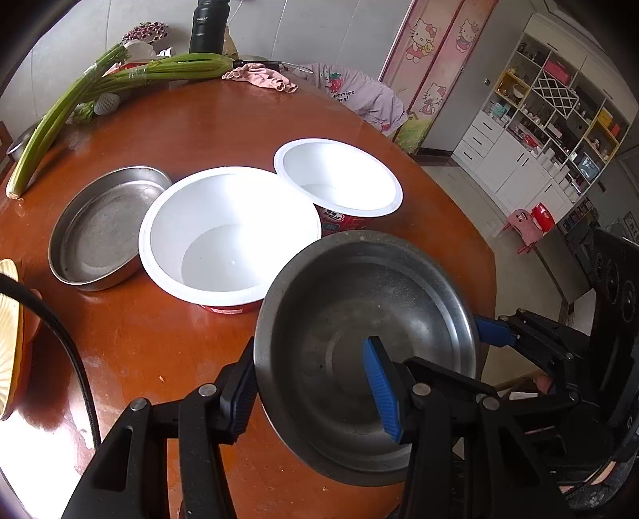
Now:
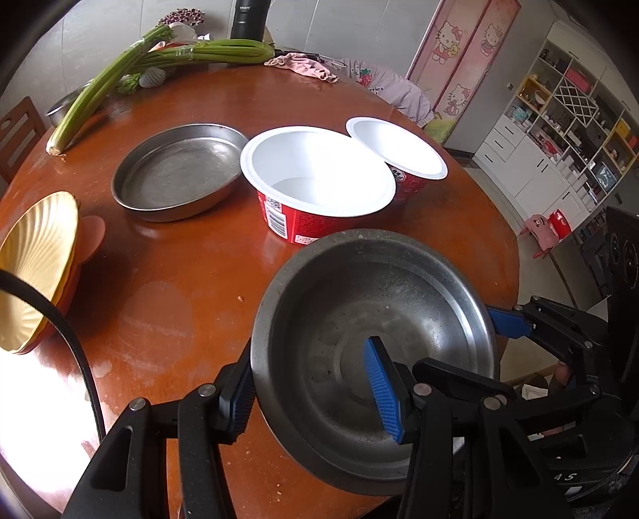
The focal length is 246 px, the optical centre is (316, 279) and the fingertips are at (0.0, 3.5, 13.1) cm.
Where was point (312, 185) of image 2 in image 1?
[238, 233]
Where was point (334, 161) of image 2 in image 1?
[259, 204]
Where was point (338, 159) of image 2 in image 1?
[263, 202]
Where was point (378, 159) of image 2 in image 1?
[303, 201]
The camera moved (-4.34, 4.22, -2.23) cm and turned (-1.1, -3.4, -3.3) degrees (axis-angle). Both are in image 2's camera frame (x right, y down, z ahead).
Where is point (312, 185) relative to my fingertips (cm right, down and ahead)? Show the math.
Same point in image 1: (238, 233)
Lens distortion: small
Without the rotation = (238, 233) rotated by (1.1, 3.4, 3.3) degrees = (256, 225)
Parallax in x = 256 - 312 = -56 px
Pixels from centre = 256 - 316 = -60 px
Depth = (focal length × move right - pixels from centre × move ahead) / parallax = (246 × (-4.34) - (-60) × (-2.23)) / (-56) = (-1067.64 - 133.8) / (-56) = -1201.44 / (-56) = 21.5 cm
Right of the camera ≈ -0.4 cm
Down from the camera ≈ -8.6 cm
Offset = (right, down, depth) - fingertips = (-0.4, -8.6, 21.5) - (0.0, 3.5, 13.1) = (-0.4, -12.1, 8.4) cm
Would closing now pinch that exact spot? no
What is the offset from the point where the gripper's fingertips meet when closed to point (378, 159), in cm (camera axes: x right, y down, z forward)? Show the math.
Same point in image 1: (303, 201)
Lens distortion: too large to triangulate
Estimated depth ≈ 17.4 cm
Right of the camera ≈ 4.8 cm
Down from the camera ≈ -9.5 cm
Offset = (right, down, depth) - fingertips = (4.8, -9.5, 17.4) - (0.0, 3.5, 13.1) = (4.8, -13.0, 4.3) cm
Would closing now pinch that exact spot? no
